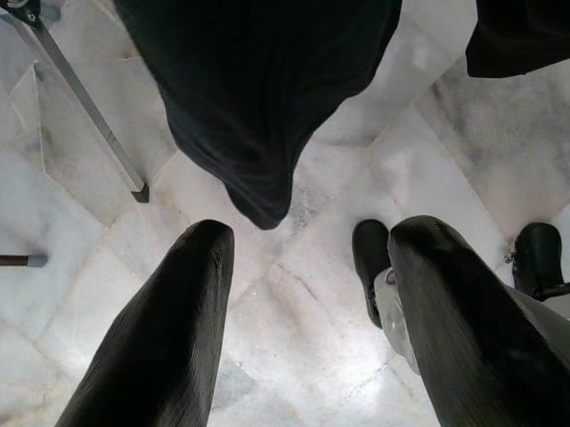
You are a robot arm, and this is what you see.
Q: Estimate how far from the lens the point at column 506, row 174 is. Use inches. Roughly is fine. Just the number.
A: 25
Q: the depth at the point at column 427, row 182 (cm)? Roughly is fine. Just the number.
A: 64
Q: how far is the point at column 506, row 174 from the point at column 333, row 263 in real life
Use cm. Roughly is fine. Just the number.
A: 34
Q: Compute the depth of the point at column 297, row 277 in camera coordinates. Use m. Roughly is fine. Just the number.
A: 0.66
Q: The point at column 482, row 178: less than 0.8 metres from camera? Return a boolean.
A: True
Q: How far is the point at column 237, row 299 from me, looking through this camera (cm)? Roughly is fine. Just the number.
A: 68
